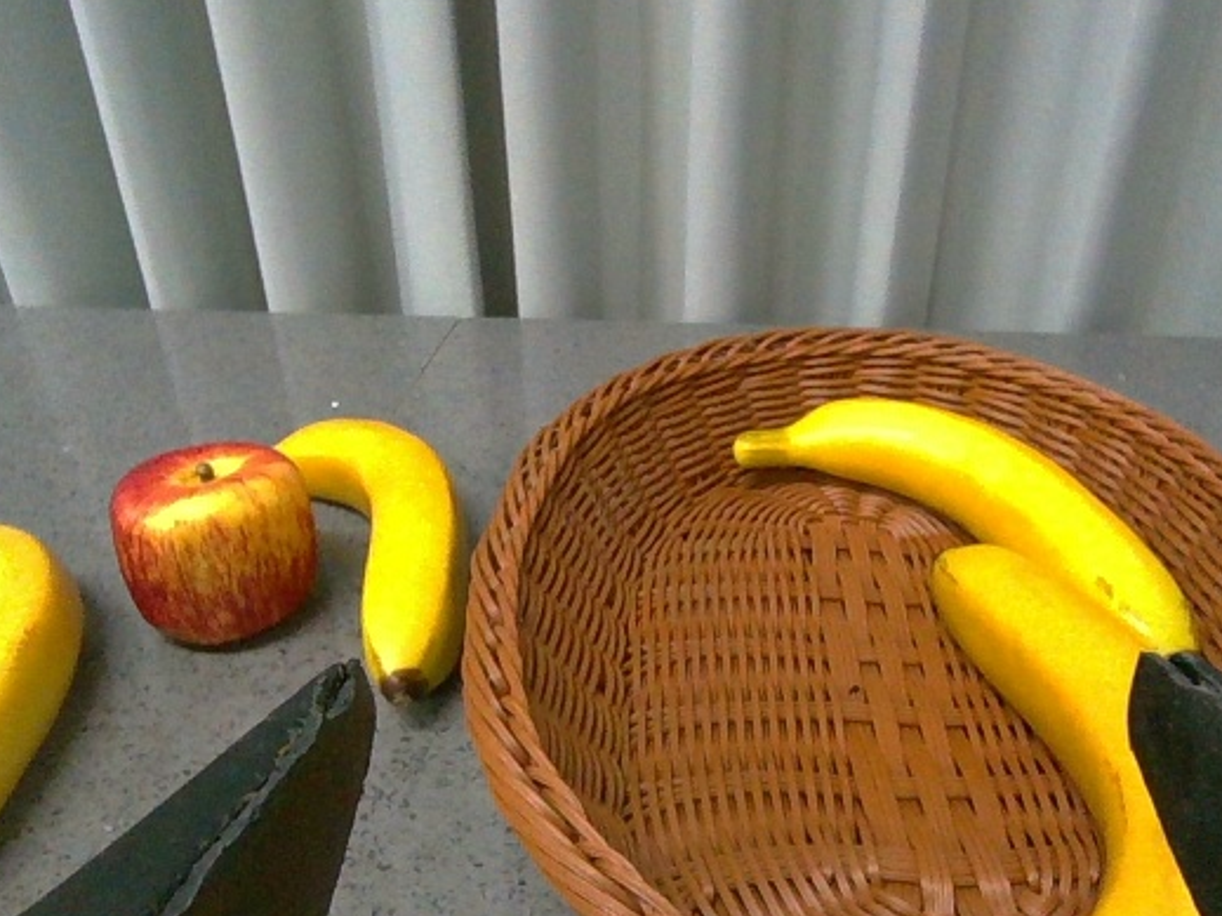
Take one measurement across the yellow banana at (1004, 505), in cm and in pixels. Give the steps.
True size ≈ 15.8 cm
Edges: (802, 417), (1173, 579)
Size in pixels = √((1173 - 802)² + (579 - 417)²) = 405 px
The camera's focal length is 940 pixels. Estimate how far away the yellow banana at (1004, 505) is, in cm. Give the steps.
Distance from the camera = focal length × true size / size in pixels = 940 × 15.8 / 405 = 36.7 cm
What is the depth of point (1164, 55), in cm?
55.8
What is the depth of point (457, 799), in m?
0.283
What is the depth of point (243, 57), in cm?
56.9
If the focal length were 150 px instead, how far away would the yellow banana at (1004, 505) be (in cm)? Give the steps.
Distance from the camera = focal length × true size / size in pixels = 150 × 15.8 / 405 = 5.9 cm
